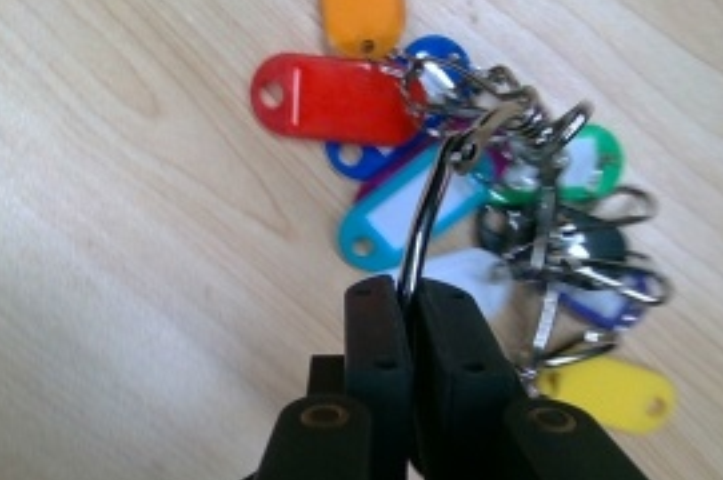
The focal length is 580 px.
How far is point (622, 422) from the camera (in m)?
0.188
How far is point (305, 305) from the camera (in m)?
0.173
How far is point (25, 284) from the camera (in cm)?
16.3
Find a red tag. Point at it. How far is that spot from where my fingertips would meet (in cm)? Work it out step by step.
Where the fingertips would meet: pixel (402, 340), depth ~ 11.2 cm
Red tag: pixel (324, 100), depth ~ 15.7 cm
Forward = object depth - fingertip depth = 15.7 - 11.2 = 4.5 cm
Right of the fingertips ~ -1.8 cm
Down from the fingertips ~ -6.3 cm
Total distance = sqrt(forward**2 + right**2 + down**2) = sqrt(4.5**2 + (-1.8)**2 + (-6.3)**2) = 7.9 cm
